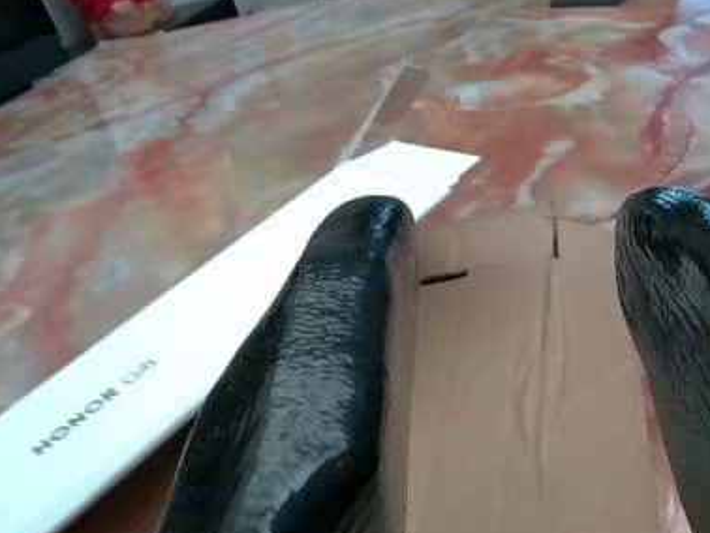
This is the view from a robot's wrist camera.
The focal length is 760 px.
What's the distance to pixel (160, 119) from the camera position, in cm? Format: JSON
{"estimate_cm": 64.9}
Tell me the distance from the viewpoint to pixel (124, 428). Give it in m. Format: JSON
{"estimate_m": 0.234}
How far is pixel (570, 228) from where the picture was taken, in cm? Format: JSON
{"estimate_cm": 28.7}
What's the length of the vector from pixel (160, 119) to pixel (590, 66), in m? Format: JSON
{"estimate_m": 0.355}
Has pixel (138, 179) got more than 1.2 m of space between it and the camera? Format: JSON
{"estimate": false}
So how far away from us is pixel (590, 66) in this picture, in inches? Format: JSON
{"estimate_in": 18.2}
